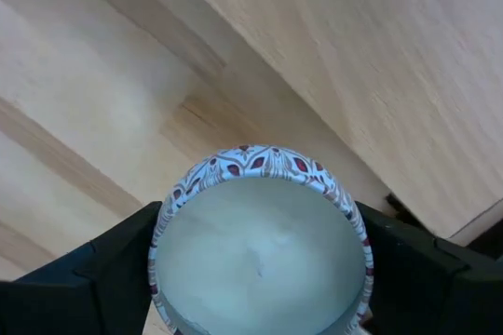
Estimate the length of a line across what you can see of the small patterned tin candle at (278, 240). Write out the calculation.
Real size: about 5.8 cm
Endpoints: (152, 240), (368, 240)
Size in pixels = 368 - 152 = 216 px
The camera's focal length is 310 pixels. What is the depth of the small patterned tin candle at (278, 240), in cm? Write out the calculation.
Depth = focal length * real size / size in pixels = 310 * 5.8 / 216 = 8.3 cm
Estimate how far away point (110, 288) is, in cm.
6.6
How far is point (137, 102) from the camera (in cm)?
18.2
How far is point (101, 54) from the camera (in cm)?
17.2
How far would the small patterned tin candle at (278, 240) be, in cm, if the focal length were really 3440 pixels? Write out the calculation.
Depth = focal length * real size / size in pixels = 3440 * 5.8 / 216 = 92.4 cm
